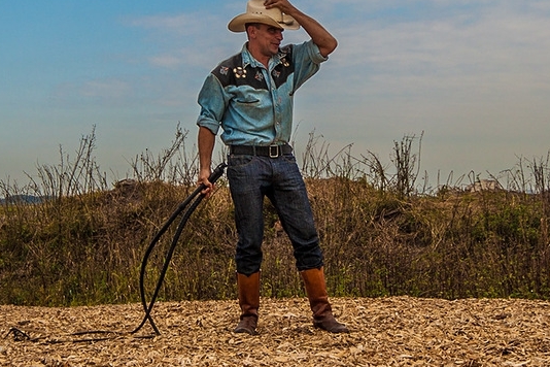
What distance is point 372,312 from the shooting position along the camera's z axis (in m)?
6.57

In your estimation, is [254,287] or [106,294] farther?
[106,294]

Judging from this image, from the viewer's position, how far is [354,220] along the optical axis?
11.0 metres

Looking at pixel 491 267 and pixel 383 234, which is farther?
pixel 383 234

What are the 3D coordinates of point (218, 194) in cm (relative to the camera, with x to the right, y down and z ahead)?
(-77, 15, 1244)

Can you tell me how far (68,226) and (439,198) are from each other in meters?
5.04

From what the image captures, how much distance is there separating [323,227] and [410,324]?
14.7 ft

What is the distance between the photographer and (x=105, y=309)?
772 cm

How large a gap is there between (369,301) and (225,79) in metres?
2.51

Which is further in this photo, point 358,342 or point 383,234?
point 383,234

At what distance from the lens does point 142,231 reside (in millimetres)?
11819

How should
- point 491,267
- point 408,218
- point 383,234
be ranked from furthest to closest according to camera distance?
point 408,218 > point 383,234 > point 491,267

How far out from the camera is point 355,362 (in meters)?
4.89

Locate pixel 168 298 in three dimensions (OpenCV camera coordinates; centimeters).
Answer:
(-101, 108, 858)

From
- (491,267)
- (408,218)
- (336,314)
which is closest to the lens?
(336,314)

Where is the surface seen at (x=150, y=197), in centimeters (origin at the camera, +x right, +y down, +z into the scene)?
(-169, 19, 1234)

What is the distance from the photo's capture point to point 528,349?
17.2ft

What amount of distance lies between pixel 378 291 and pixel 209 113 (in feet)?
11.9

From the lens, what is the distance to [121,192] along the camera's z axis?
12.9 meters

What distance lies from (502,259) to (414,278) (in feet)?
2.73

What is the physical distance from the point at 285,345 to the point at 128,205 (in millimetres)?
7409

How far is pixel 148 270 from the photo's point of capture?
31.7 feet

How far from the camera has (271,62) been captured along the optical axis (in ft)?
18.6
